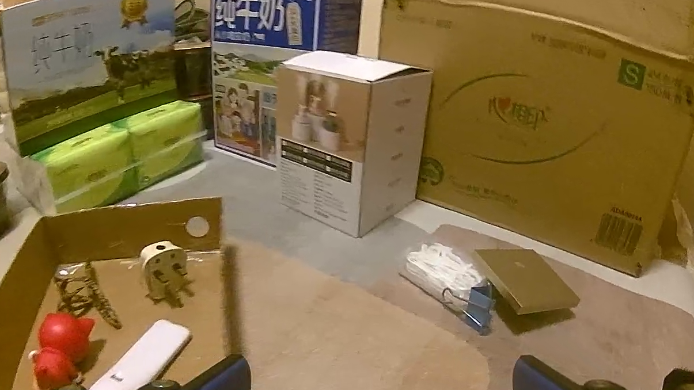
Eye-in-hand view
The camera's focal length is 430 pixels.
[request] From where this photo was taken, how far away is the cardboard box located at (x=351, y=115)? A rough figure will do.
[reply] 0.42 m.
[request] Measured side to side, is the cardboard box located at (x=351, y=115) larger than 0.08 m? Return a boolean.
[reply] True
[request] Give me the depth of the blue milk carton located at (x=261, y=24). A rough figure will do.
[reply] 0.51 m.
